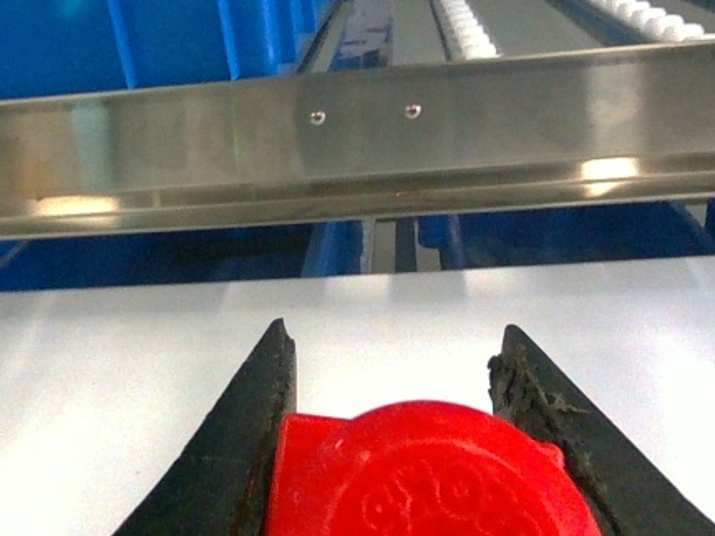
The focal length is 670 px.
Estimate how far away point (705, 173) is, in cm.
39.7
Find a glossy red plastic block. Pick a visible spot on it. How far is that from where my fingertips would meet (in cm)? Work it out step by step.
Where the fingertips would meet: at (388, 345), depth ≈ 10.1 cm
Glossy red plastic block: at (432, 497), depth ≈ 6.4 cm
Forward = object depth − fingertip depth = 6.4 − 10.1 = -3.7 cm
Right of the fingertips ≈ 0.1 cm
Down from the fingertips ≈ 0.6 cm
Straight-line distance = √(forward² + right² + down²) = √((-3.7)² + 0.1² + 0.6²) = 3.7 cm
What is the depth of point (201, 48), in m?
0.385
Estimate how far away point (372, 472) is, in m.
0.068
